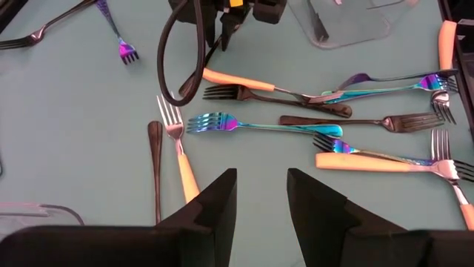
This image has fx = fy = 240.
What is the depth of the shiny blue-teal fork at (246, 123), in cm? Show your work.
True span ≈ 20.0 cm
Edges: (188, 121), (341, 127)
Span in pixels = √((341 − 188)² + (127 − 121)²) = 153 px
Distance = focal length × true span ÷ span in pixels = 240 × 20.0 ÷ 153 = 31.4 cm
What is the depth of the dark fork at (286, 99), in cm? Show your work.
True span ≈ 20.1 cm
Edges: (205, 89), (350, 108)
Span in pixels = √((350 − 205)² + (108 − 89)²) = 146 px
Distance = focal length × true span ÷ span in pixels = 240 × 20.1 ÷ 146 = 33.0 cm
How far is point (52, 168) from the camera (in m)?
0.294
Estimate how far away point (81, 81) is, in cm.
35.1
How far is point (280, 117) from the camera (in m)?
0.322
